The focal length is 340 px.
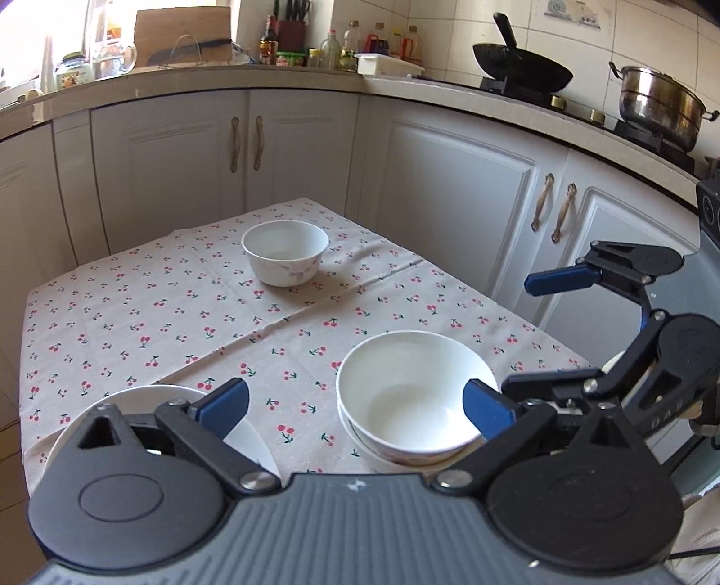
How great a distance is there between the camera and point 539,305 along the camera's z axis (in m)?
0.747

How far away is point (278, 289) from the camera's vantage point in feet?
1.349

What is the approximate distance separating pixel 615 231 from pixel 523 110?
1.058 feet

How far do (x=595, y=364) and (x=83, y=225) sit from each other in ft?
4.031

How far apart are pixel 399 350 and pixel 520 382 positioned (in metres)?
0.118

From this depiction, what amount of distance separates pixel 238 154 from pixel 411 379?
0.727m

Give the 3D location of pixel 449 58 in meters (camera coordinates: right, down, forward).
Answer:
(0.379, -0.997, 1.063)

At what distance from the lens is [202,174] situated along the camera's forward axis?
0.703 meters

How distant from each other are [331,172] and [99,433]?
1023mm

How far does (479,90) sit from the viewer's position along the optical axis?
2.034 feet

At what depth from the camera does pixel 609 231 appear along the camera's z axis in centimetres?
55.2

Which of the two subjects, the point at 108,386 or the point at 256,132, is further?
the point at 256,132

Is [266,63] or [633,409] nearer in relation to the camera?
[633,409]

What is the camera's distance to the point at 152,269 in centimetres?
41.2

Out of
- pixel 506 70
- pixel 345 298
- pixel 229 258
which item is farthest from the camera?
pixel 506 70

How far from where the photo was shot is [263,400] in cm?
27.7

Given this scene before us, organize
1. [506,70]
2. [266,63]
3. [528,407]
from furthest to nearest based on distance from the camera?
[266,63]
[506,70]
[528,407]

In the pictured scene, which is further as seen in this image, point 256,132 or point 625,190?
point 256,132

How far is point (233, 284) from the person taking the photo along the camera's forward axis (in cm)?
40.6

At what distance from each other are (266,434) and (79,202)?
65.3 cm

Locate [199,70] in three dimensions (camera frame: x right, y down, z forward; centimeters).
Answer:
(-32.1, -47.4, 50.8)

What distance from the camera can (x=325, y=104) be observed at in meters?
0.825

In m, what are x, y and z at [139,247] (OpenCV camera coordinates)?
(-0.345, -0.088, 0.450)
